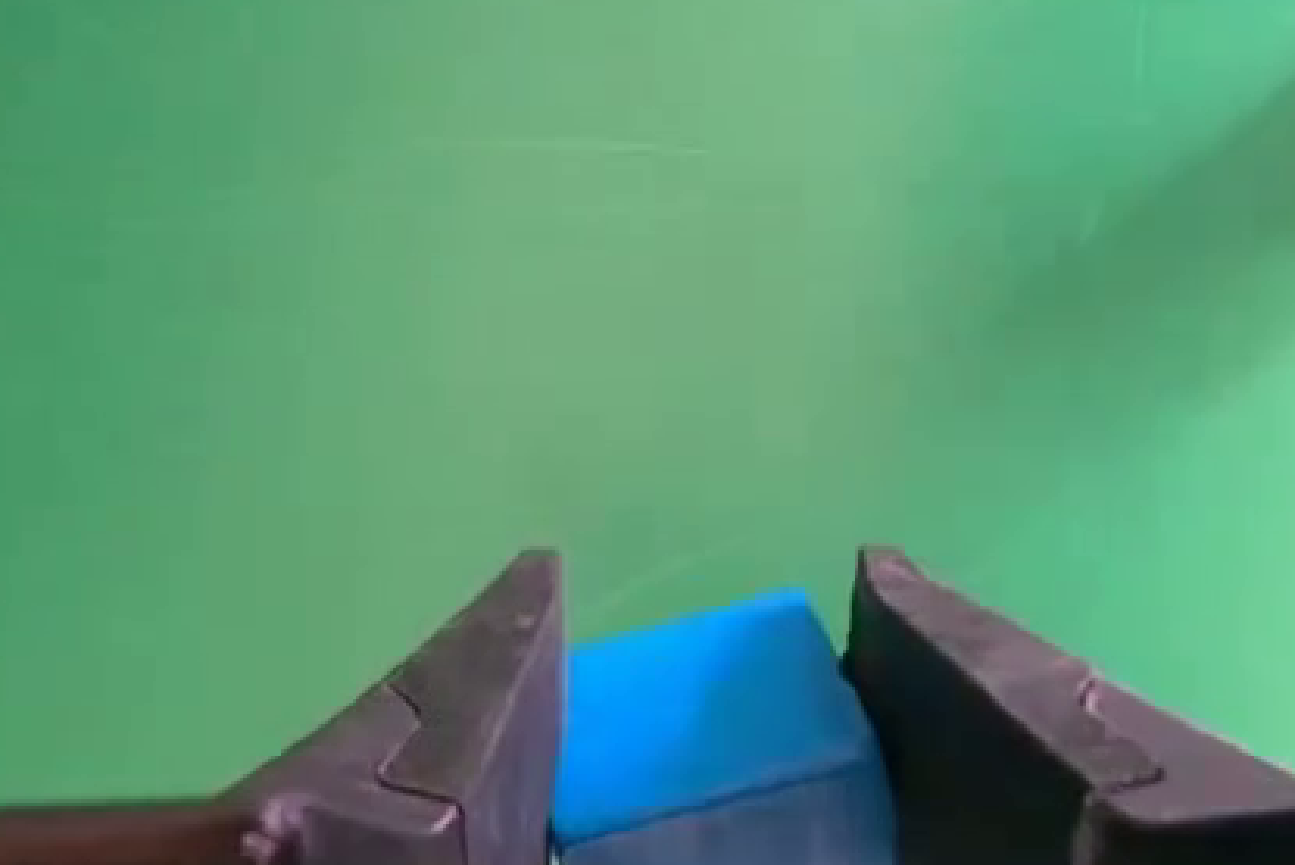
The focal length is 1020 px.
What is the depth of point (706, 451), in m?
0.186
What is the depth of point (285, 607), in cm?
18.7
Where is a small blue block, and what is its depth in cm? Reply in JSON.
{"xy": [706, 763], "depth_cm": 8.9}
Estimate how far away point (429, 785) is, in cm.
6.1
